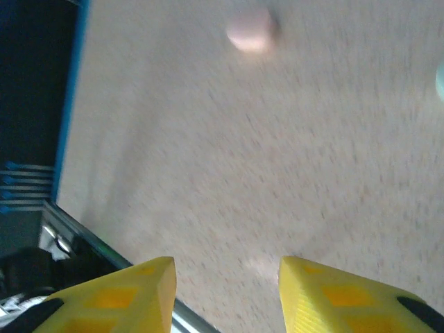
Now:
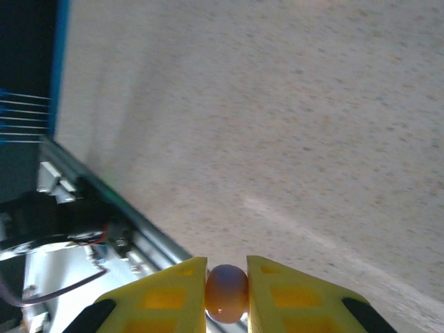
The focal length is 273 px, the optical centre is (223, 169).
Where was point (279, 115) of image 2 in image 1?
[238, 155]
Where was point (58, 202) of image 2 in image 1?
[54, 258]
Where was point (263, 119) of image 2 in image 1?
[226, 160]
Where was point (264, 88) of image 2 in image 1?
[225, 134]
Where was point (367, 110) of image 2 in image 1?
[302, 141]
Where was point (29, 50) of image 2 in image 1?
[40, 128]
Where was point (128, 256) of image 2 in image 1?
hidden
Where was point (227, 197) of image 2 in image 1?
[202, 234]
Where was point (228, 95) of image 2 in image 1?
[198, 144]
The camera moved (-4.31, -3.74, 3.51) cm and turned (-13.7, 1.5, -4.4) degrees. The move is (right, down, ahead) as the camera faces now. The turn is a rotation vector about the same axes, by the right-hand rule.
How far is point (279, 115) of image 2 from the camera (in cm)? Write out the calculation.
In image 1: (238, 155)
Lens distortion: small
Corrected for the turn = (238, 155) rotated by (13.7, -1.5, 4.4) degrees = (235, 89)
Parallax in x = 235 − 279 = -44 px
Pixels from centre = 235 − 223 = 12 px
Depth = (focal length × move right − pixels from centre × move ahead) / parallax = (273 × (-4.31) − 12 × 3.51) / (-44) = (-1176.63 − 42.12) / (-44) = -1218.75 / (-44) = 27.7 cm
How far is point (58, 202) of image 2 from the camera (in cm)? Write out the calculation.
In image 1: (54, 258)
Lens distortion: small
Corrected for the turn = (54, 258) rotated by (13.7, -1.5, 4.4) degrees = (48, 178)
Parallax in y = 178 − 202 = -24 px
Pixels from centre = 178 − 169 = 9 px
Depth = (focal length × move down − pixels from centre × move ahead) / parallax = (273 × (-3.74) − 9 × 3.51) / (-24) = (-1021.02 − 31.59) / (-24) = -1052.61 / (-24) = 43.9 cm
